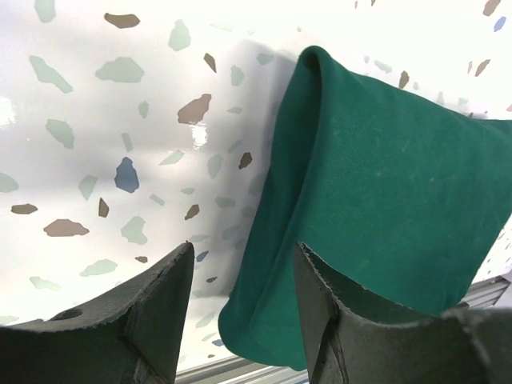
Tell me which way, left or right, the TCP should go for the green cloth at (390, 182). right
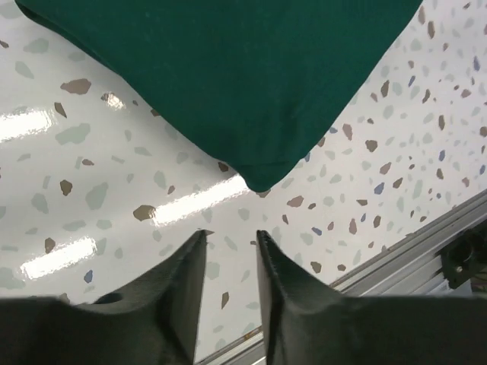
Tell me which way, left or right, the TCP should go for the green cloth at (253, 77). right
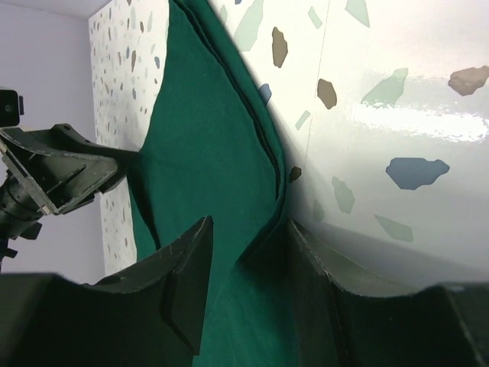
Tell me which way, left or right, the TCP should go for the green cloth at (209, 160). left
